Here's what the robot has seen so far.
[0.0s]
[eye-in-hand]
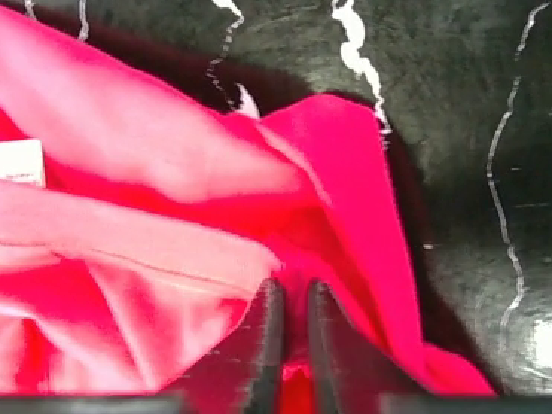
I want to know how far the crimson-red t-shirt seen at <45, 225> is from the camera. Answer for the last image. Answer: Looking through the camera, the crimson-red t-shirt seen at <45, 225> is about 174 millimeters away.
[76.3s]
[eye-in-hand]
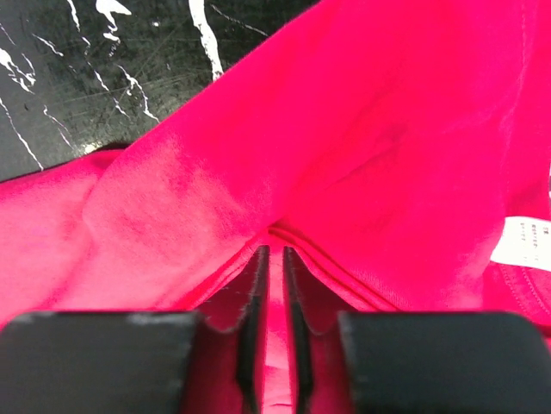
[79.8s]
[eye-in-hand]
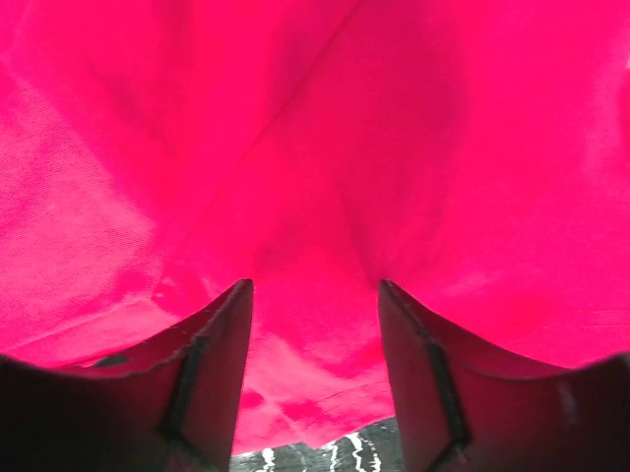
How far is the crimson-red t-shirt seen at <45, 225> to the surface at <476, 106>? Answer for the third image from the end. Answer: The distance from the crimson-red t-shirt seen at <45, 225> to the surface at <476, 106> is 127 millimeters.
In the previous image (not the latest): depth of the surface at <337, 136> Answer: The surface at <337, 136> appears at a camera distance of 132 millimeters.
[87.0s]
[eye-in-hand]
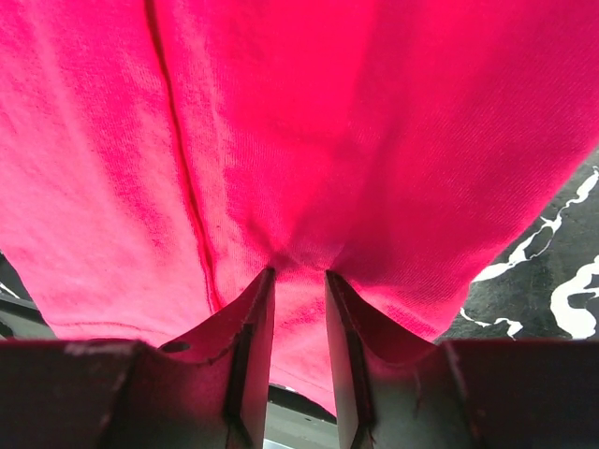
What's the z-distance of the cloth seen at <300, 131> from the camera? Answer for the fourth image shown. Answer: Looking through the camera, the cloth seen at <300, 131> is about 101 millimeters away.
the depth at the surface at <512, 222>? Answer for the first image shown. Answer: The camera is separated from the surface at <512, 222> by 157 millimeters.
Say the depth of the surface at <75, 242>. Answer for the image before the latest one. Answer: Seen from the camera, the surface at <75, 242> lies at a depth of 158 millimeters.
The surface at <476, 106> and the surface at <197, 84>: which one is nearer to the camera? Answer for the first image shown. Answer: Of the surface at <197, 84> and the surface at <476, 106>, the one nearer the lens is the surface at <476, 106>.
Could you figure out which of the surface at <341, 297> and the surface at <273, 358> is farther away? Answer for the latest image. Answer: Of the surface at <341, 297> and the surface at <273, 358>, the camera is farther from the surface at <273, 358>.
